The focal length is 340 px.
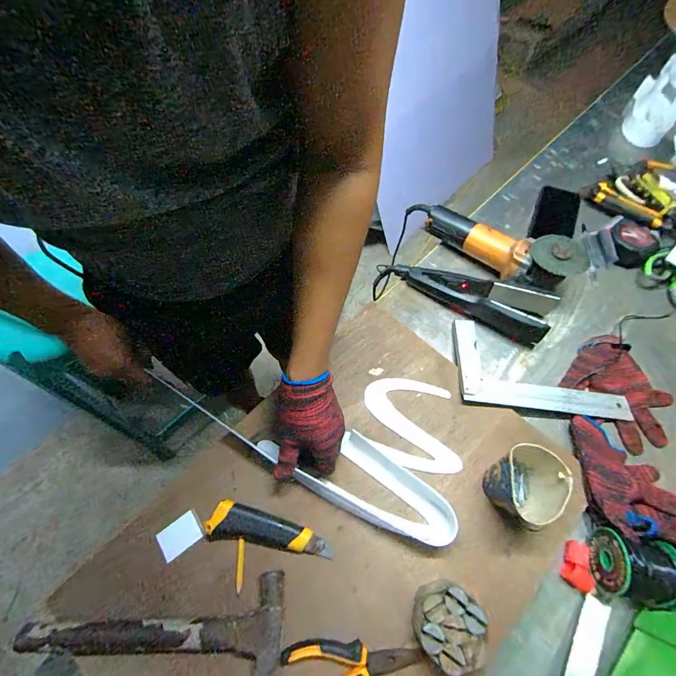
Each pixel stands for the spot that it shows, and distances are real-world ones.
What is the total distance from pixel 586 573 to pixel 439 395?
0.271 metres

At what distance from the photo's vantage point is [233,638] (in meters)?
0.381

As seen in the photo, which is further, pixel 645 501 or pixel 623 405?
pixel 623 405

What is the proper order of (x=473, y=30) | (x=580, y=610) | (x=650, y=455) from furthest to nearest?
(x=473, y=30) > (x=650, y=455) > (x=580, y=610)

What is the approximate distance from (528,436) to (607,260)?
387 millimetres

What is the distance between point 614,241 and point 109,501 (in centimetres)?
151.8

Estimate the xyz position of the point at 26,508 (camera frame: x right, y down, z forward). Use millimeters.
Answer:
(-1033, 565, 1127)

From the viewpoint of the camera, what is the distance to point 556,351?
1.876ft

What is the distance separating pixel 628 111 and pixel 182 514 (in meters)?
1.233

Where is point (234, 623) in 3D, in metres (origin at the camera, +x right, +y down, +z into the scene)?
(-0.119, 0.327, 0.389)

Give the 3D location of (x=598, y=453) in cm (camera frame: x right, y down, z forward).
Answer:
(36.6, 16.3, 47.9)

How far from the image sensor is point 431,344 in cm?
57.2

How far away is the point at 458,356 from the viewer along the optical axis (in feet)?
1.812

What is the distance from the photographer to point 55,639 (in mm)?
375

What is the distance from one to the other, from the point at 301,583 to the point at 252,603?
59 mm

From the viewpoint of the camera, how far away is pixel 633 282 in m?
0.621

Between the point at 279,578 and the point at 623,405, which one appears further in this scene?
the point at 623,405

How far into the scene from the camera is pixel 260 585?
410 millimetres

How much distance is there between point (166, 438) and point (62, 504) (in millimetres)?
1015

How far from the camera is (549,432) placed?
0.498m

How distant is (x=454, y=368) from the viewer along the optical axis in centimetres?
54.1

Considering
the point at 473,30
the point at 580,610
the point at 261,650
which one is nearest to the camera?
the point at 261,650
